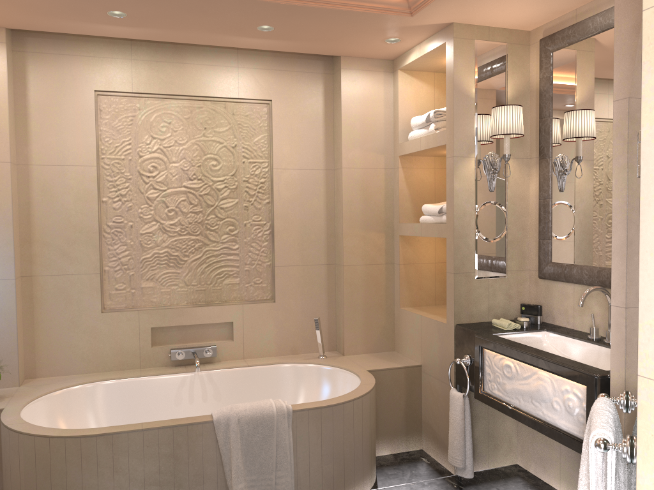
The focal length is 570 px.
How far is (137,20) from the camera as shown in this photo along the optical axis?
117 inches

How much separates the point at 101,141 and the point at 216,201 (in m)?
0.77

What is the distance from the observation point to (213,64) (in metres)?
3.55

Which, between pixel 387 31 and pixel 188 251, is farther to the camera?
pixel 188 251

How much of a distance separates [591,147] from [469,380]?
1313mm

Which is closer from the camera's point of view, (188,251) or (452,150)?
(452,150)

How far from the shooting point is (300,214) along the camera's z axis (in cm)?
377

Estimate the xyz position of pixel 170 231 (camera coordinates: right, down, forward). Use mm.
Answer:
(-975, -86, 3535)

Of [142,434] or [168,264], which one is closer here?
[142,434]

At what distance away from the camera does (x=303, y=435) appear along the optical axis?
2723mm

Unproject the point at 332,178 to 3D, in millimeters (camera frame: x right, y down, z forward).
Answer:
(37, -447, 3831)

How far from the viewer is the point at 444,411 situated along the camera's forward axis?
3.26m

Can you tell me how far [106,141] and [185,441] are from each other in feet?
6.10

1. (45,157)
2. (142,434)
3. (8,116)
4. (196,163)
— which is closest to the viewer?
(142,434)

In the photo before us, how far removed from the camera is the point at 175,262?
3.55m

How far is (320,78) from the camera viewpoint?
3.78 meters

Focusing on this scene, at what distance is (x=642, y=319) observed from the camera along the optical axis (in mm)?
990

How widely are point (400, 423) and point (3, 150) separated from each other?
2758 millimetres

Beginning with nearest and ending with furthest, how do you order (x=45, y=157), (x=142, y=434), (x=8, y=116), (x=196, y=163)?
1. (x=142, y=434)
2. (x=8, y=116)
3. (x=45, y=157)
4. (x=196, y=163)

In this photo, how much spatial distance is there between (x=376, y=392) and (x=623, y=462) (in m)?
2.03

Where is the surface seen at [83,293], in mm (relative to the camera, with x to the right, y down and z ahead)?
(-1444, 287, 3366)

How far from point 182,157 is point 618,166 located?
256 centimetres

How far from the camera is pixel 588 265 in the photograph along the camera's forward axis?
9.25 feet
